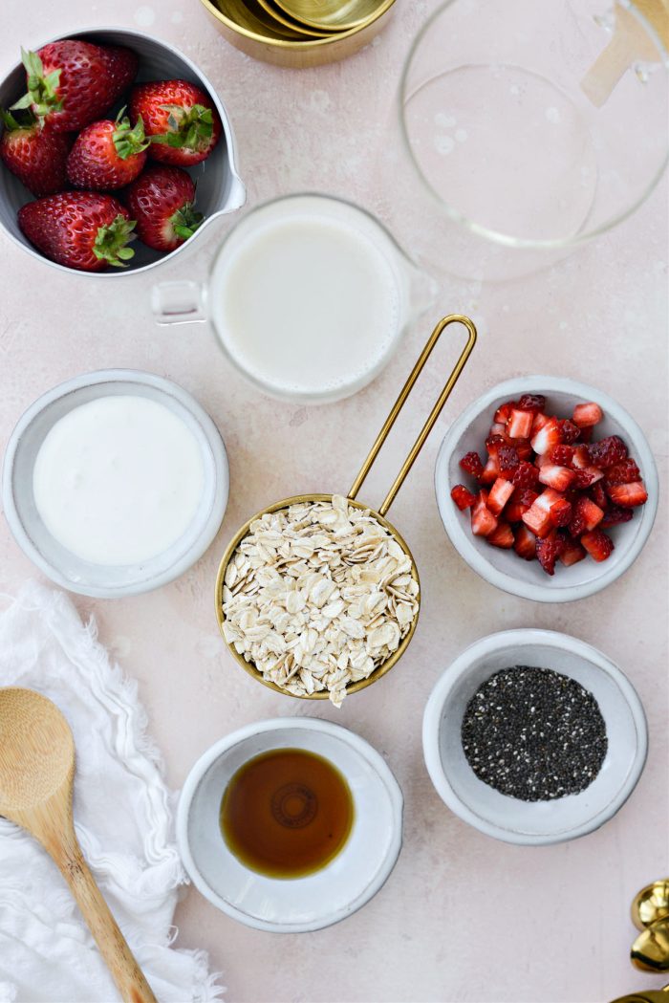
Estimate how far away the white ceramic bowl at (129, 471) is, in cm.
84.7
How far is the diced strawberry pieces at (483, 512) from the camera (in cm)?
83.9
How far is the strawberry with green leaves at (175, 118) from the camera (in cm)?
81.6
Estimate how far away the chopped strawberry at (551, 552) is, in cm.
83.6
